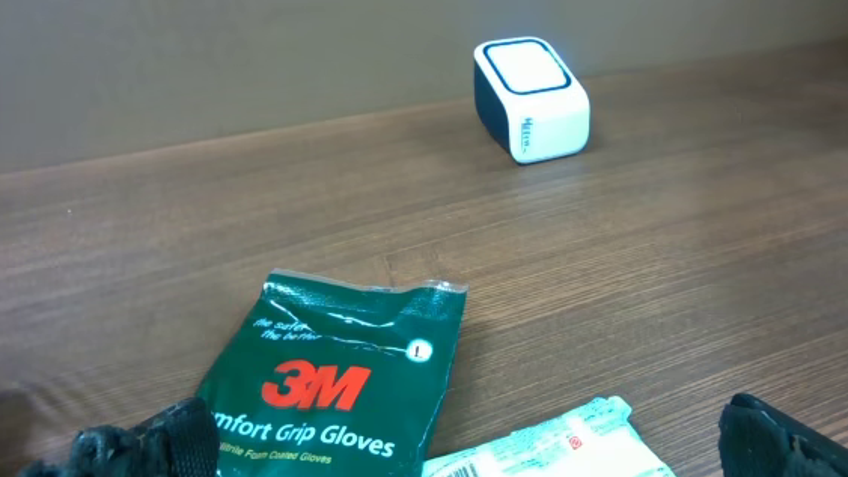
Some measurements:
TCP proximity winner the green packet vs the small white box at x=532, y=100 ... the green packet
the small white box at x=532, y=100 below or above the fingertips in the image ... above
